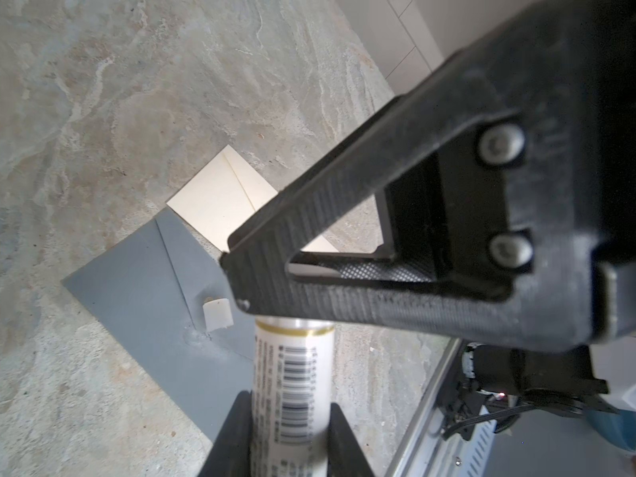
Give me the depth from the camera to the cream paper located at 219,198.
0.295 meters
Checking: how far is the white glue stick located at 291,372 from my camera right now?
0.075 meters
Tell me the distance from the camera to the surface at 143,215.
0.248 meters
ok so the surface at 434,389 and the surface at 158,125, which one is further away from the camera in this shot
The surface at 434,389
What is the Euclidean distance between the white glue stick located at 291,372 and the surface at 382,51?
0.687 meters
